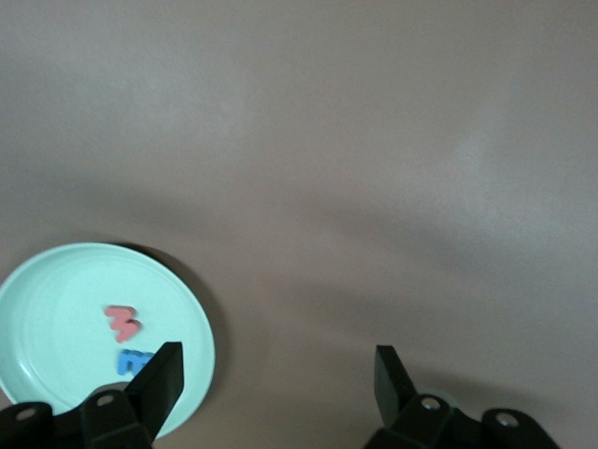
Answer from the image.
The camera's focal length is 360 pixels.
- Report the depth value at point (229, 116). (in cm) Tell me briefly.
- The depth is 31.4 centimeters.
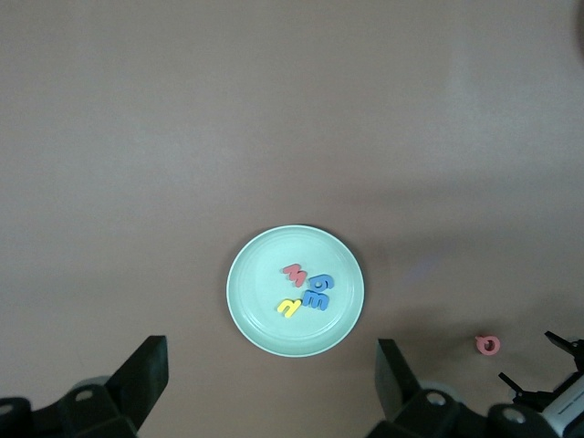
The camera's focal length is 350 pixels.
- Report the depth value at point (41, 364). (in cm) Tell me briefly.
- The depth is 55.3 centimeters.
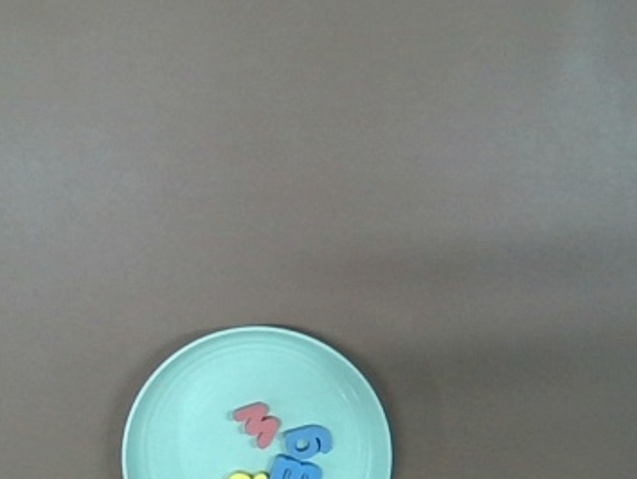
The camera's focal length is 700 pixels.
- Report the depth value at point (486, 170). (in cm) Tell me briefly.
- The depth is 54.5 centimeters.
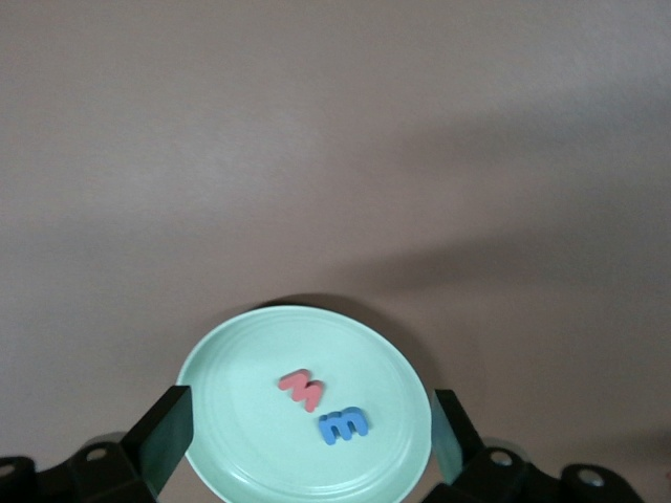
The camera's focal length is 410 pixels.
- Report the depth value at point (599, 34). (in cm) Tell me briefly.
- The depth is 25.1 centimeters.
